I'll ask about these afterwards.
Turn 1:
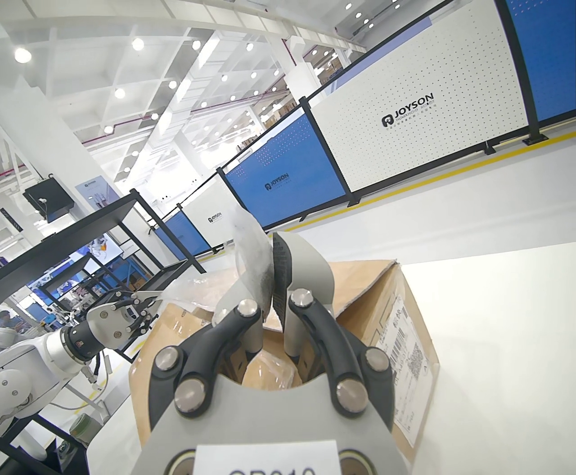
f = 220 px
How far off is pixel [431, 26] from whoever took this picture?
about 136 centimeters
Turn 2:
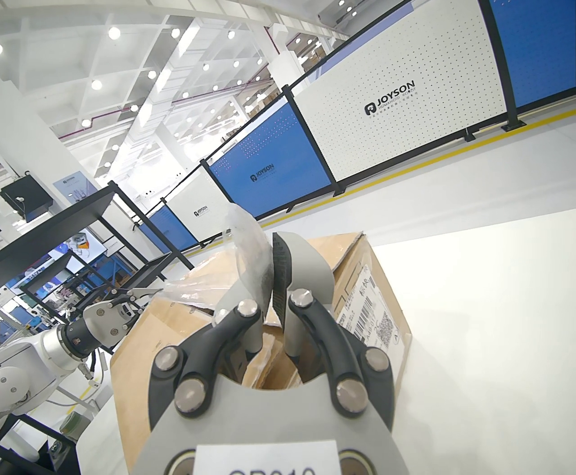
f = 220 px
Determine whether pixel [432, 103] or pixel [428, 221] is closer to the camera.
pixel [428, 221]
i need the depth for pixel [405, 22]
about 141 centimeters
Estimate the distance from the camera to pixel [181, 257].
about 95 centimeters
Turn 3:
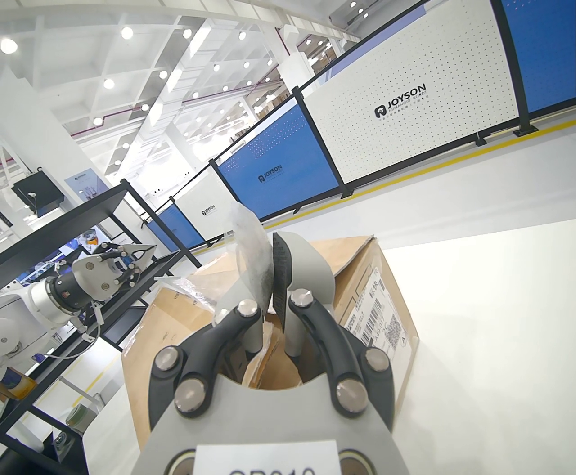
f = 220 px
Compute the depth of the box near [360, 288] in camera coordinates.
about 18 centimeters
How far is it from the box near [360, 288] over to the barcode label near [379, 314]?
about 4 centimeters
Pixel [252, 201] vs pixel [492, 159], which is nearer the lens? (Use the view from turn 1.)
pixel [492, 159]
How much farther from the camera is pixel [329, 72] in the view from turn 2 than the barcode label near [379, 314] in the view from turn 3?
160 centimeters
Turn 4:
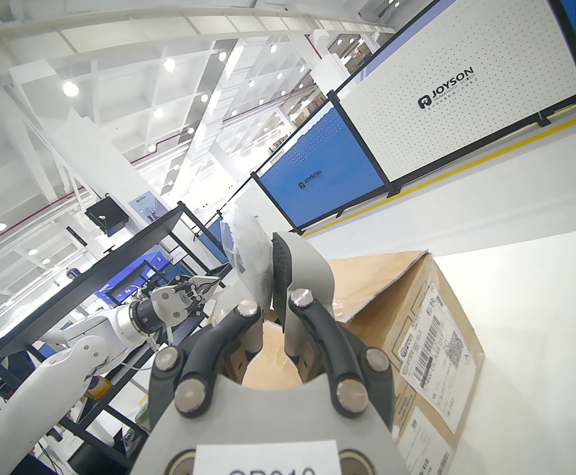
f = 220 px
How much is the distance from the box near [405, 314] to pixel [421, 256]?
about 6 centimeters
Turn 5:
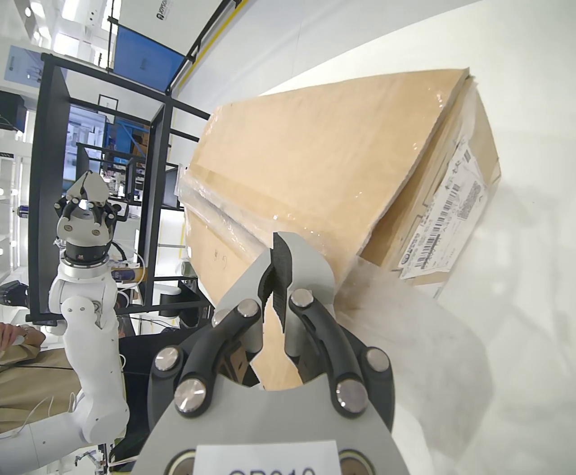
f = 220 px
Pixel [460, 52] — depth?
about 22 centimeters
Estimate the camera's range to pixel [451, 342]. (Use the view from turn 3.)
about 25 centimeters
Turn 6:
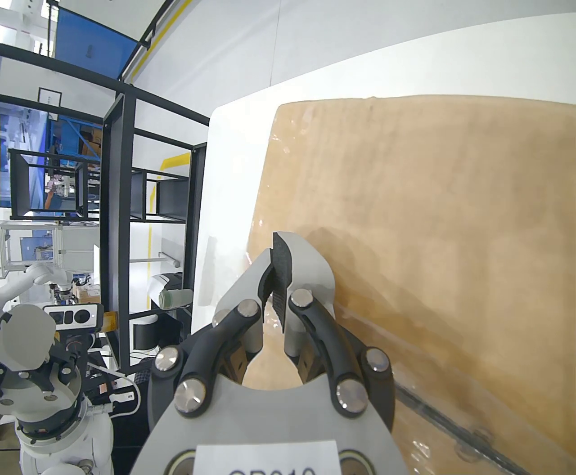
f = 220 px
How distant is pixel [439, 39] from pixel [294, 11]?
about 136 centimeters
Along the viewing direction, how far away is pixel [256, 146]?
about 39 centimeters
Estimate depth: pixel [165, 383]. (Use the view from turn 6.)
about 7 centimeters
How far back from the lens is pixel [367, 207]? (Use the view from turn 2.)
about 181 centimeters
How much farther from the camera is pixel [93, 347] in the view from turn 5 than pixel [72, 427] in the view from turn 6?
16 centimeters
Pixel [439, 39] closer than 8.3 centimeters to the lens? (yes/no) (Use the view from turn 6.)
no
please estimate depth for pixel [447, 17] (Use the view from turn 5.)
about 22 centimeters
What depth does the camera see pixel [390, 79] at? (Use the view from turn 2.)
about 166 centimeters
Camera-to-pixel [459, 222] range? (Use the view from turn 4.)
about 128 centimeters
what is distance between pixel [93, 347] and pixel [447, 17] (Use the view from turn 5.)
about 76 centimeters
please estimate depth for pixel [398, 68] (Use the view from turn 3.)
about 160 centimeters
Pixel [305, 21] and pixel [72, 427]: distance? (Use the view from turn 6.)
about 163 centimeters
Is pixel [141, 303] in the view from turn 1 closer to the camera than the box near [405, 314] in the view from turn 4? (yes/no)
no
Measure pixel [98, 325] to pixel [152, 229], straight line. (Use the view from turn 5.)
about 45 centimeters
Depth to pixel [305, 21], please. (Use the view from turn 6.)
about 105 centimeters
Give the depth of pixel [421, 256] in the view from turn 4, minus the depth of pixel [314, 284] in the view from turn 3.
9 centimeters
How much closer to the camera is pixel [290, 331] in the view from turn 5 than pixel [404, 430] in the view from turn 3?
13 centimeters
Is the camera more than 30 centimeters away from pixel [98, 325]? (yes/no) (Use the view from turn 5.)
yes
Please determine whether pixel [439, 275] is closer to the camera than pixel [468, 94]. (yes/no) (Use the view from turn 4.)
yes
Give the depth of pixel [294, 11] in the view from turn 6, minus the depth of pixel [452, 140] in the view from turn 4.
-63 centimeters
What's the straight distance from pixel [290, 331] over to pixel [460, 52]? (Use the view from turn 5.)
about 34 centimeters
